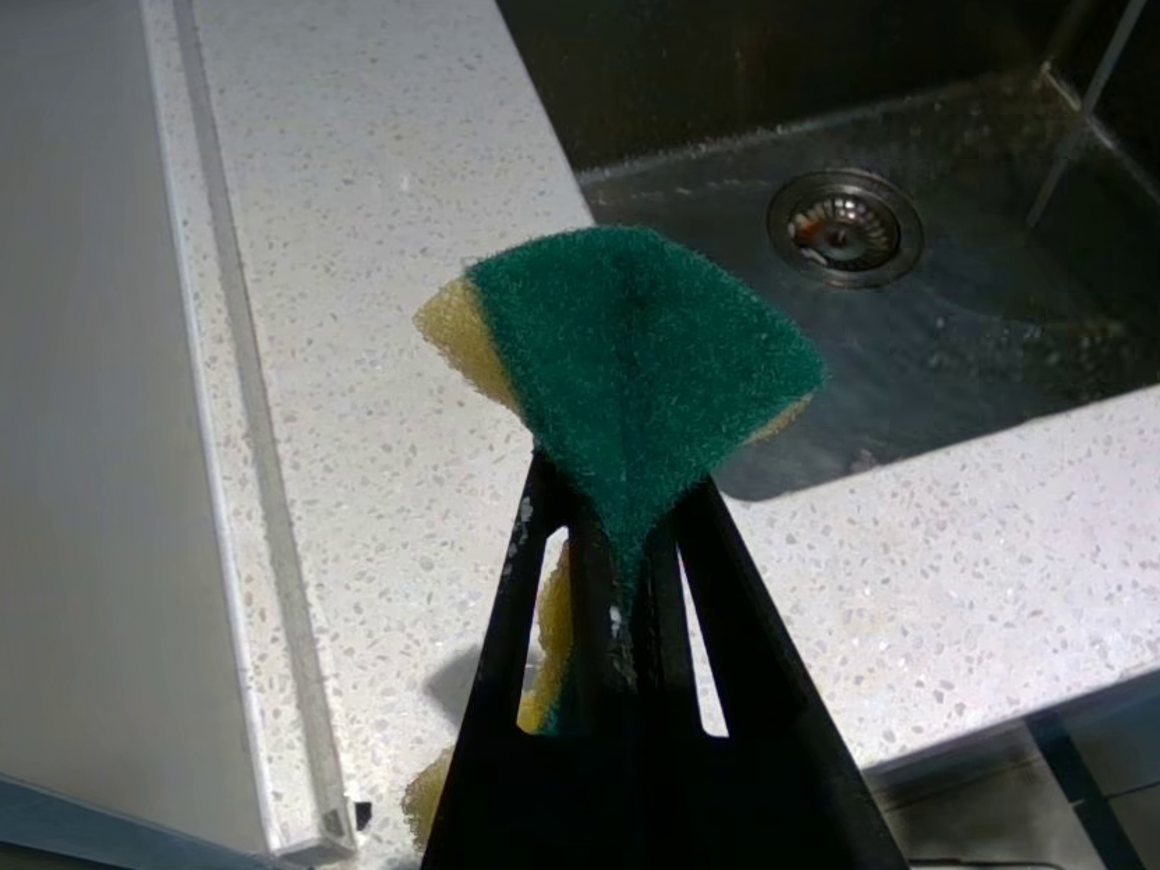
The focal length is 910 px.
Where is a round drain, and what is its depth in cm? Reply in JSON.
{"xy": [845, 226], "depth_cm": 69.0}
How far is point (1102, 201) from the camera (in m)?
0.693
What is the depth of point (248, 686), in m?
0.300
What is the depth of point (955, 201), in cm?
69.9
